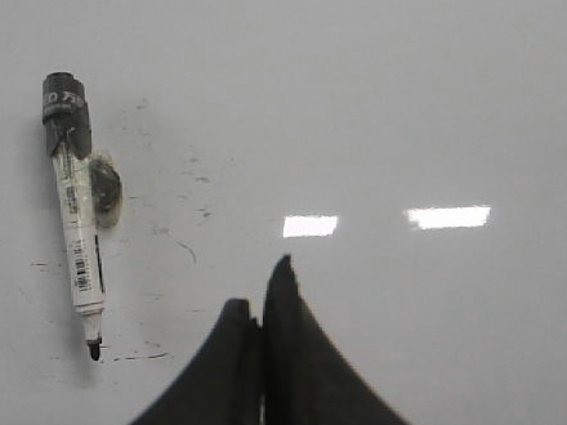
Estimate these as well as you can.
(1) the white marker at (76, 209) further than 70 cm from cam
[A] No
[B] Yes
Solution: A
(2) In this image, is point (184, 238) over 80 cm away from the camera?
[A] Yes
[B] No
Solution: B
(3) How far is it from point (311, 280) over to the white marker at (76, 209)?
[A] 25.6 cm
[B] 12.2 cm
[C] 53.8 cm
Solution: B
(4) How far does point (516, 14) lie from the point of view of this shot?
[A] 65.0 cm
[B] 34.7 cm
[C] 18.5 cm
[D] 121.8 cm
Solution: B
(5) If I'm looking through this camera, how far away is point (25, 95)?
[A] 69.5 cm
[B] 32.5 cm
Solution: B
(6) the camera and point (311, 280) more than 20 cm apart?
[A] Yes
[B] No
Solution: A
